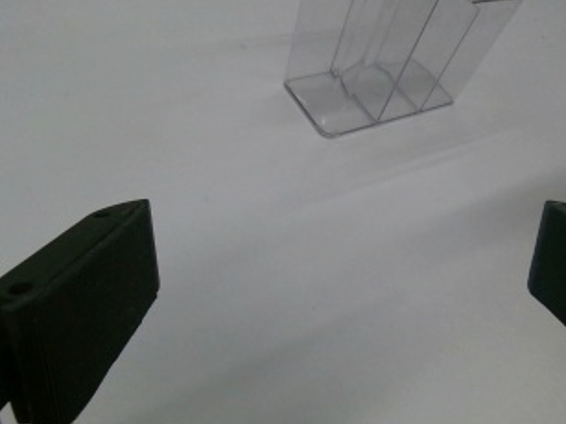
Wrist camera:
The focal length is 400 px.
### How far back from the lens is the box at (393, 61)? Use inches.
8.7

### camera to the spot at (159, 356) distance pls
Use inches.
6.5

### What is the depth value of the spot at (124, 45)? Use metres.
0.269

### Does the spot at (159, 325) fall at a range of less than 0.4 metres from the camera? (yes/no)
Yes.

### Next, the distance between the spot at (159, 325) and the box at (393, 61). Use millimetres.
182

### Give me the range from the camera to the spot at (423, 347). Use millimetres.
185

